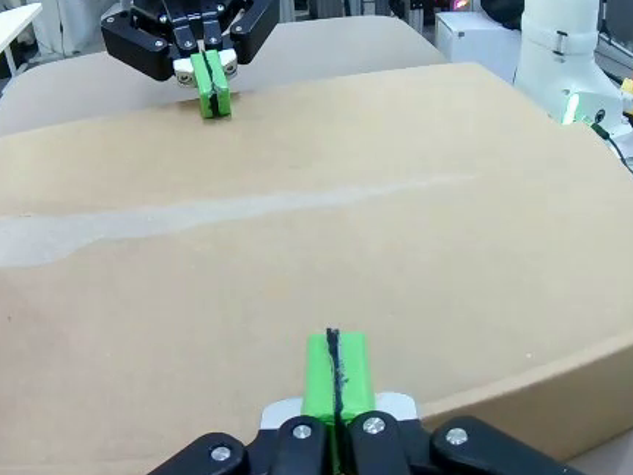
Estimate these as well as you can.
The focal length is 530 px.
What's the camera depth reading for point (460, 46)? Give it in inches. It's about 73.9 inches away.
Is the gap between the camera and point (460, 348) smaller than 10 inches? Yes.
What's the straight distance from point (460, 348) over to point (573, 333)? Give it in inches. I'd say 1.7 inches.
